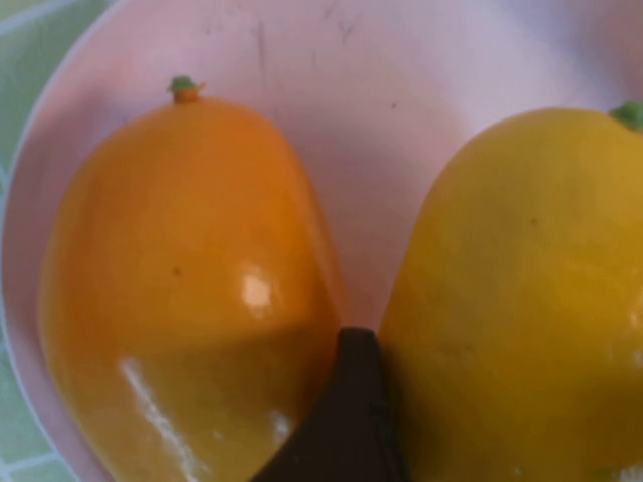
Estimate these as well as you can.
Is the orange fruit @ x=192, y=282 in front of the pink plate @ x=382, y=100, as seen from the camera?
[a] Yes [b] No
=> a
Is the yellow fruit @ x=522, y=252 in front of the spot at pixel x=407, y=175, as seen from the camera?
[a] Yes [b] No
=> a
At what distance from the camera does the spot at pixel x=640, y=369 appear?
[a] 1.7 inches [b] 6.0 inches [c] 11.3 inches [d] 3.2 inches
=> d
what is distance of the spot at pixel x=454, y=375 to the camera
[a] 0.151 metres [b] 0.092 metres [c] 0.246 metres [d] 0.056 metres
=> b
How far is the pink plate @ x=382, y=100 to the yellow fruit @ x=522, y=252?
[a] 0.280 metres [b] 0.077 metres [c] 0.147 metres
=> b
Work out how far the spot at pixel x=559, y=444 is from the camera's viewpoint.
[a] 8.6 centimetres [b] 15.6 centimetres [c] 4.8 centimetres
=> a
